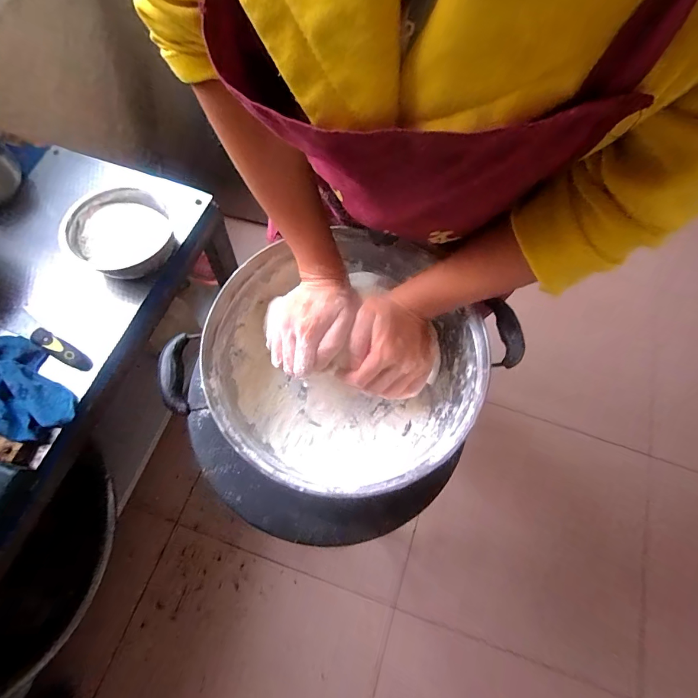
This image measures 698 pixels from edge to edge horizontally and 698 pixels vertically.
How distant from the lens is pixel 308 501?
401 mm

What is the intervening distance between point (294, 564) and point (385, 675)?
1.050 feet

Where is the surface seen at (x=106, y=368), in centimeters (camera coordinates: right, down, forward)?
(-39.3, 3.2, 64.0)

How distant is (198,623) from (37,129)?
3.980 ft

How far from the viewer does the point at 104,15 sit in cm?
99.7

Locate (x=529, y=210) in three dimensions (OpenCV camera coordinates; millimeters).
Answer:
(120, -92, 263)

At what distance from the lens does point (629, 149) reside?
8.05 inches

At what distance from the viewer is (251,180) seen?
1.072 feet

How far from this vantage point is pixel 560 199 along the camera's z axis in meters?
0.247

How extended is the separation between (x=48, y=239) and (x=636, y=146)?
36.35 inches

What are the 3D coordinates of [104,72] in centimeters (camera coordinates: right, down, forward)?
(-63.3, -71.5, 102.3)

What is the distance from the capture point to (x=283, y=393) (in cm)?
44.6

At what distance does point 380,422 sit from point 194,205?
0.601 m

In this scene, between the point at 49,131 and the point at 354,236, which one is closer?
the point at 354,236

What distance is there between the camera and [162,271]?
27.77 inches

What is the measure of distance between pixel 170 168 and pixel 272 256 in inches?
40.49

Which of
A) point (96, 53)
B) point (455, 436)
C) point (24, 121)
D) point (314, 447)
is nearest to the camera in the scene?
point (455, 436)

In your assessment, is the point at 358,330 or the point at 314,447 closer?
the point at 358,330

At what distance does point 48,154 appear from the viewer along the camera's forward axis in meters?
0.801

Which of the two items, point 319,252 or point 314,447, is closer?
point 319,252

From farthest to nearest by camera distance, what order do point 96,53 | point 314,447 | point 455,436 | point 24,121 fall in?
point 96,53, point 24,121, point 314,447, point 455,436

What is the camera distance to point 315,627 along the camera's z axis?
0.969 meters

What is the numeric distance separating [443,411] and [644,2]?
0.343 meters
